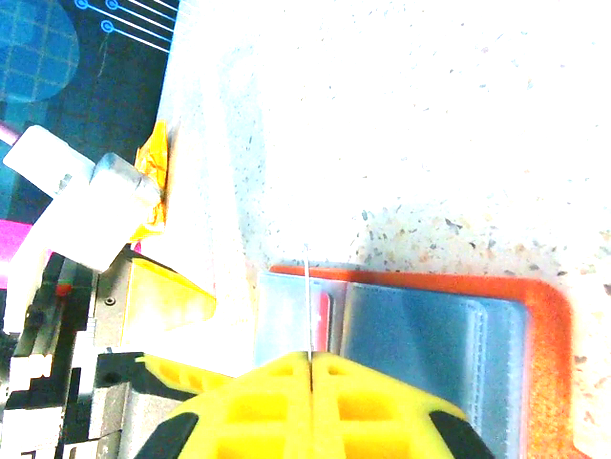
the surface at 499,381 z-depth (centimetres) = 9.1
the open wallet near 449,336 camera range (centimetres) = 10.1
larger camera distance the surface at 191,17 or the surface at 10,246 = surface at 191,17
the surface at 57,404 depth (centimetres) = 13.4
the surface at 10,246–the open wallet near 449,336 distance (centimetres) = 50.2
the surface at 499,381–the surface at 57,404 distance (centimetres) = 14.6
